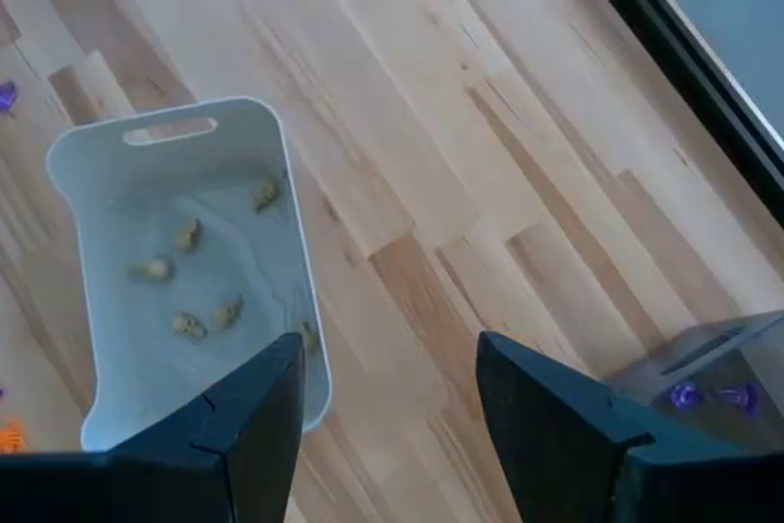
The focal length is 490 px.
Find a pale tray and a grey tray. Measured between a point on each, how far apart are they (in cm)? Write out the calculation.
Pale tray: pixel (187, 269), depth ~ 34.8 cm
Grey tray: pixel (725, 380), depth ~ 34.2 cm
Gap across the image ~ 39.2 cm
Depth gap = 34.8 - 34.2 = 0.6 cm
Distance = sqrt(gap across the image**2 + depth gap**2) = sqrt(39.2**2 + 0.6**2) = 39.2 cm
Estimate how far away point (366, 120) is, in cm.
36.7
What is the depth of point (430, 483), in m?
0.333
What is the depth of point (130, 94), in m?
0.367
